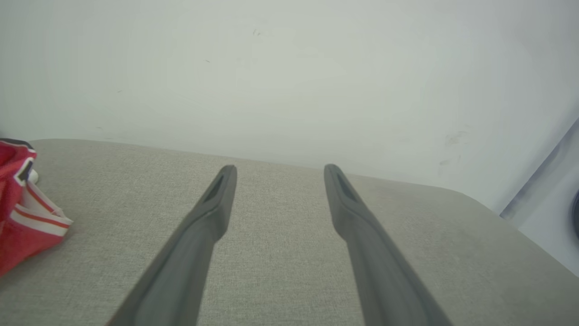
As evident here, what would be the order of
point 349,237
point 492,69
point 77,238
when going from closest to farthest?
point 349,237 → point 77,238 → point 492,69

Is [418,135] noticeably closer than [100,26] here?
No

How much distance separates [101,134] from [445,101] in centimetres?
102.5

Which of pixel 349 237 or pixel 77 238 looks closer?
pixel 349 237

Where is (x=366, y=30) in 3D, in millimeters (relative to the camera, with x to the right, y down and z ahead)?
(205, -323, 561)

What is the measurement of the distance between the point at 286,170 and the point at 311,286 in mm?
260

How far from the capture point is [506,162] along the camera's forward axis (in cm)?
85.2

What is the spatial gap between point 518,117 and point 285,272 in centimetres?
102.5

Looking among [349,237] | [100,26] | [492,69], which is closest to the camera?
[349,237]

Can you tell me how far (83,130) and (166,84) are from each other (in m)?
0.268

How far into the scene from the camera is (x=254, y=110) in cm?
61.5

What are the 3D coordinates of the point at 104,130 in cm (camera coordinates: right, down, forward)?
(-49.6, -7.0, 58.8)

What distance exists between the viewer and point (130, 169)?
0.349 m

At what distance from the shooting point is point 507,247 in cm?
41.3

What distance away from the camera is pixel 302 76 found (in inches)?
23.29

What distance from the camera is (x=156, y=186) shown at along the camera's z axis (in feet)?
1.060

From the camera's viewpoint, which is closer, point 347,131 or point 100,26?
point 100,26

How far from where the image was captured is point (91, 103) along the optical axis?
553 mm

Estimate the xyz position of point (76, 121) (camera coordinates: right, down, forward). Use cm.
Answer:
(-55.9, -9.2, 56.7)

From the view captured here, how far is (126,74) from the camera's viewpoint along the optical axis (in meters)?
0.533

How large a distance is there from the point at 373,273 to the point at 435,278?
32.6 cm

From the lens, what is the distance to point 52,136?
575 millimetres

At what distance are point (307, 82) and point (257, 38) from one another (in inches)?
6.67
